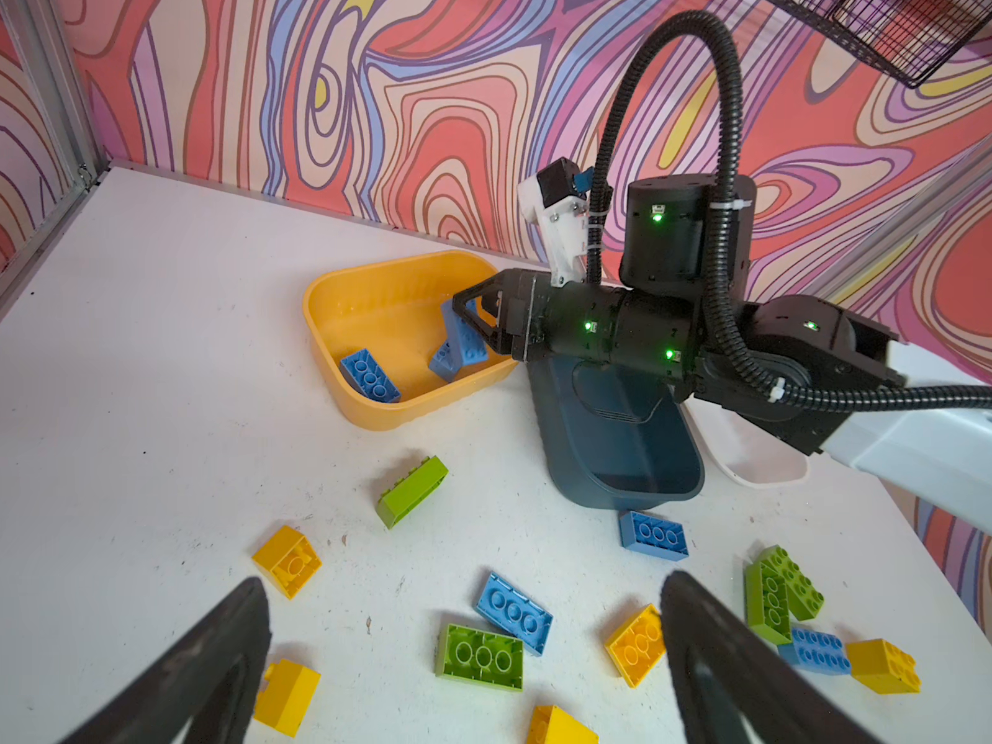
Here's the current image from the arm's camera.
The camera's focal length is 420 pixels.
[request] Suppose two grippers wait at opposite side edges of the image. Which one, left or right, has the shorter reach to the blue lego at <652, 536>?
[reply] Right.
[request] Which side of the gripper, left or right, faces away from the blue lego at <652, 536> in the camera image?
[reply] Left.
